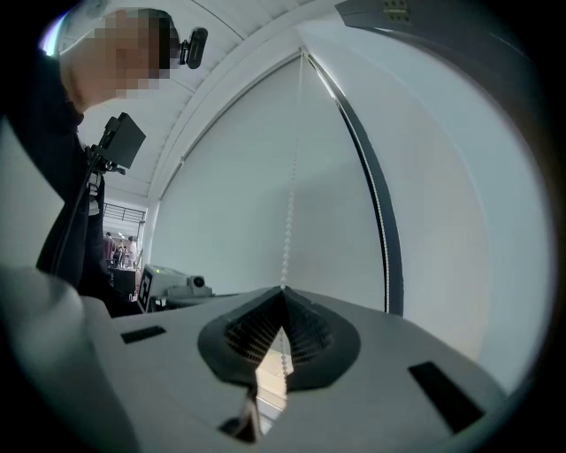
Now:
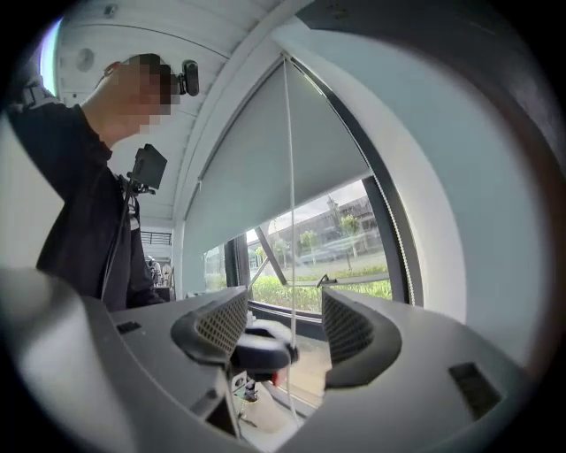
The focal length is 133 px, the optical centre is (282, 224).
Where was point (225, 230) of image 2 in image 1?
[201, 219]
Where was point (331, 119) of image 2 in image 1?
[337, 122]
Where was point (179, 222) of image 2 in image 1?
[153, 201]
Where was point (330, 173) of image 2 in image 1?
[326, 179]
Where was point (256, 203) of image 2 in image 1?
[239, 196]
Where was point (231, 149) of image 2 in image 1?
[222, 133]
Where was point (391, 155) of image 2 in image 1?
[394, 174]
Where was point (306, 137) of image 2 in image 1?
[306, 135]
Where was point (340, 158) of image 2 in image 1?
[339, 165]
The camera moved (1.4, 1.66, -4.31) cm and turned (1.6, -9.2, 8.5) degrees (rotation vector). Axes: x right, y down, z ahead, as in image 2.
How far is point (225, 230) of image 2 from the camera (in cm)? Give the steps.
In image 1: (201, 219)
Lens distortion: too large to triangulate
Depth by eye ≈ 86.1 cm
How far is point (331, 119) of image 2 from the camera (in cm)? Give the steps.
In image 1: (337, 122)
Lens distortion: too large to triangulate
Depth by eye ≈ 37.3 cm
